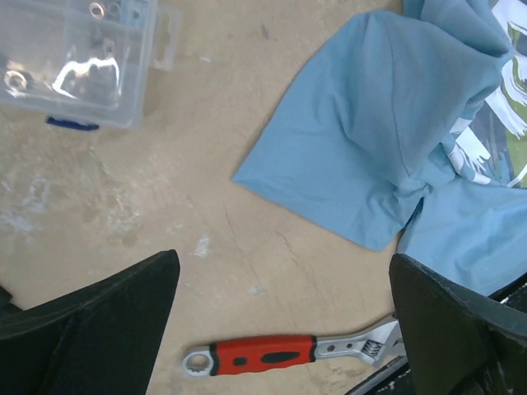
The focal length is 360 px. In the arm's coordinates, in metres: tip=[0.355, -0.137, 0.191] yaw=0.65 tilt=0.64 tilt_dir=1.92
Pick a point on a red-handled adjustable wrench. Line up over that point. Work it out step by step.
Red-handled adjustable wrench: pixel (263, 353)
Going straight down, the gripper lands at: (248, 182)
Offset right in the picture: about 0.011 m
Offset up in the picture: about -0.172 m
Picture right, in the arm's axes = (cos(yaw), sin(yaw)) = (cos(0.65), sin(0.65)) = (0.796, 0.605)
Picture up, in the arm's axes = (-sin(yaw), cos(yaw)) = (-0.605, 0.796)
Move = offset right * picture right + offset up * picture up = 0.011 * (0.796, 0.605) + (-0.172) * (-0.605, 0.796) = (0.113, -0.130) m
Goal = tip + move = (0.355, -0.137) + (0.113, -0.130) = (0.468, -0.267) m
Distance to move = sqrt(0.113^2 + (-0.130)^2) = 0.172 m
Already lined up (within 0.02 m)? 0.172 >= 0.02, so no
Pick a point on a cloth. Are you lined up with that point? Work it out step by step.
Cloth: pixel (445, 118)
Going straight down, the gripper lands at: (248, 182)
Offset right in the picture: about 0.124 m
Offset up in the picture: about 0.057 m
Picture right, in the arm's axes = (cos(yaw), sin(yaw)) = (cos(0.65), sin(0.65)) = (0.796, 0.605)
Picture up, in the arm's axes = (-sin(yaw), cos(yaw)) = (-0.605, 0.796)
Move = offset right * picture right + offset up * picture up = 0.124 * (0.796, 0.605) + 0.057 * (-0.605, 0.796) = (0.064, 0.120) m
Goal = tip + move = (0.355, -0.137) + (0.064, 0.120) = (0.419, -0.017) m
Distance to move = sqrt(0.064^2 + 0.120^2) = 0.136 m
Lined up (within 0.02 m)? 0.136 >= 0.02, so no
